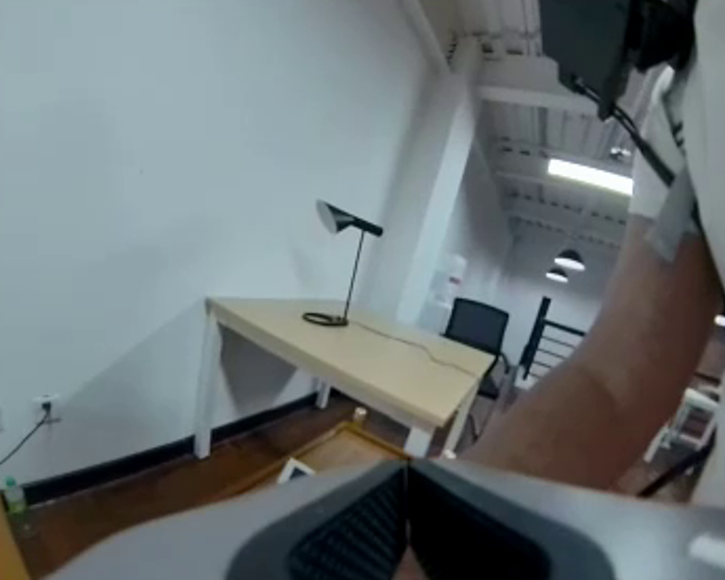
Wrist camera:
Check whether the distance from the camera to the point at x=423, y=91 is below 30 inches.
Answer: no
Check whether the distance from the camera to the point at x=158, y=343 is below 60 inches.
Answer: yes
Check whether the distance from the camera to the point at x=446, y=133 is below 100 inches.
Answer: yes
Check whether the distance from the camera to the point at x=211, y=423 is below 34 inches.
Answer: no
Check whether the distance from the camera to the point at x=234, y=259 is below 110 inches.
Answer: yes
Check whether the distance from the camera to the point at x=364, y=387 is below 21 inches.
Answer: no
